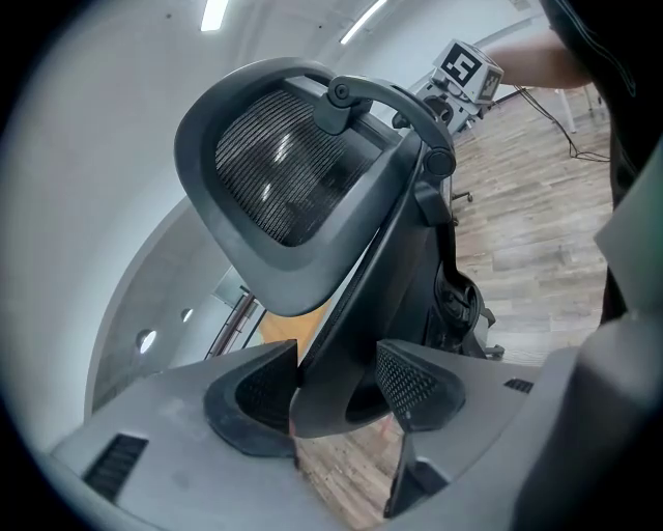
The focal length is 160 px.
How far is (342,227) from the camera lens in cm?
19.1

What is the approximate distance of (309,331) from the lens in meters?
0.720

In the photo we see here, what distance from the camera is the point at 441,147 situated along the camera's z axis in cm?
22.0

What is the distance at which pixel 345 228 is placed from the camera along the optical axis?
19.1cm

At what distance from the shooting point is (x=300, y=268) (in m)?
0.148

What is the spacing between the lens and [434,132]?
0.209 meters
